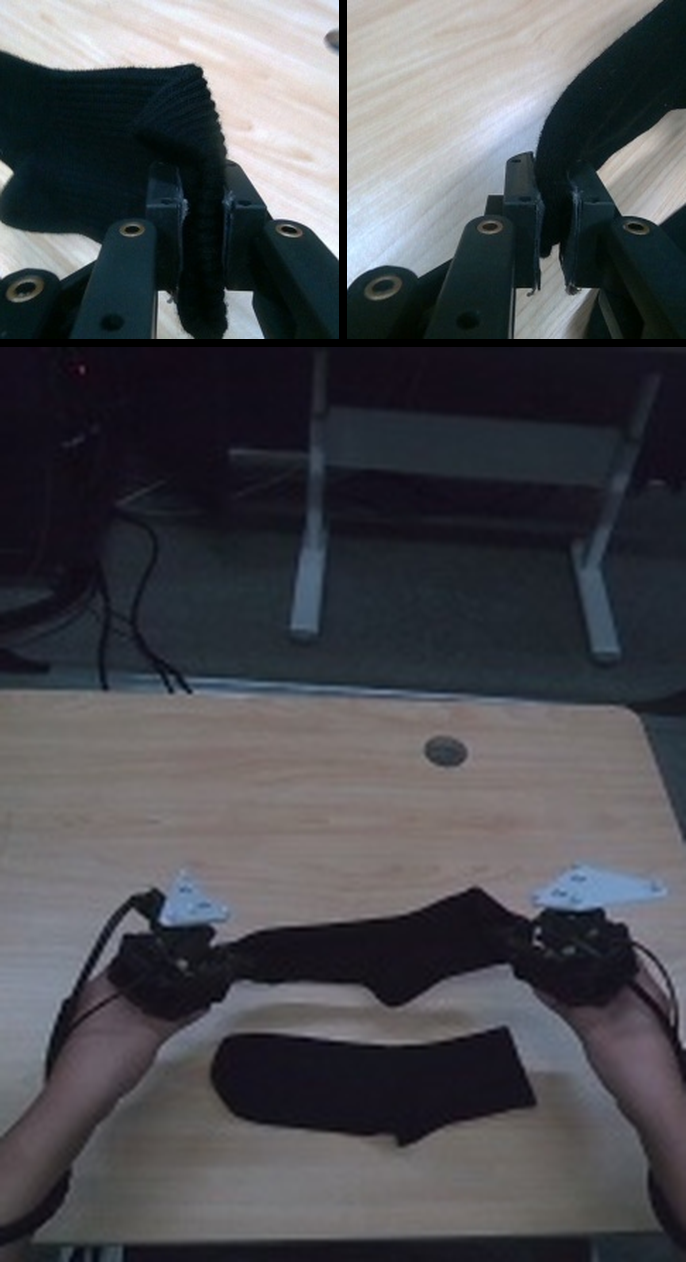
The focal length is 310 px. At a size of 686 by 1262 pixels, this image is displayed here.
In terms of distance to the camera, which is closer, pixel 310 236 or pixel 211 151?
pixel 310 236

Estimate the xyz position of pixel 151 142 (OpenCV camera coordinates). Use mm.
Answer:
(-6, -9, 99)

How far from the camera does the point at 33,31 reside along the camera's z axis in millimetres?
311

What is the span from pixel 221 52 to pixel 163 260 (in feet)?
0.872

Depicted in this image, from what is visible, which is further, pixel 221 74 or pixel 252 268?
pixel 221 74

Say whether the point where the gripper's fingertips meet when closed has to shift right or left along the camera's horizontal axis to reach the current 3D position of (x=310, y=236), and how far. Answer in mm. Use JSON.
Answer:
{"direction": "right", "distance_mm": 26}

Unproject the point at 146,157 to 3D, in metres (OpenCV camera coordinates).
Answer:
(-0.009, -0.004, 0.114)

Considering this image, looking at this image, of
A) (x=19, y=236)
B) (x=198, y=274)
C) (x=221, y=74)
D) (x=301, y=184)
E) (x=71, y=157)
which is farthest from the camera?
(x=221, y=74)

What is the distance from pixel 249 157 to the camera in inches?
9.05

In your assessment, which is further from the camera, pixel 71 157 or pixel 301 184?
pixel 301 184

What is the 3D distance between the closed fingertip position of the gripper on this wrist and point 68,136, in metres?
0.063

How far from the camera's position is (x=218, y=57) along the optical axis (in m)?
0.297

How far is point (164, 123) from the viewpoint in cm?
9.4

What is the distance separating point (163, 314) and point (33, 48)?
0.268m

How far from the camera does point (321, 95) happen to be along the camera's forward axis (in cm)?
27.1

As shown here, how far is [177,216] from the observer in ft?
0.253

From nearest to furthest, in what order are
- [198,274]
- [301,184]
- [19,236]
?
1. [198,274]
2. [19,236]
3. [301,184]

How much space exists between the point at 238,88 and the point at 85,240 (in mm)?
182

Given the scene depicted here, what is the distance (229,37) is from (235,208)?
28.5cm

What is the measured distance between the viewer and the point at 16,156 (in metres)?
0.166

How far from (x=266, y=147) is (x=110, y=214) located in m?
0.145

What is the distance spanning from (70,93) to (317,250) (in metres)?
0.107

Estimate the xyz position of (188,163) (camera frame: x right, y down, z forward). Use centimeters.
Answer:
(0.6, -0.2, 9.3)

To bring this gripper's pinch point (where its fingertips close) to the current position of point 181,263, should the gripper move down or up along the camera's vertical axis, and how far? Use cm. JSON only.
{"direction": "down", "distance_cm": 1.9}

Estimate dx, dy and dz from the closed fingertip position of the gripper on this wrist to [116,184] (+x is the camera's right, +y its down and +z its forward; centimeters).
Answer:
(-2.9, 0.0, 1.9)

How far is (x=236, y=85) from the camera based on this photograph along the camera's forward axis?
0.274 m

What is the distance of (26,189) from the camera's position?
168 mm
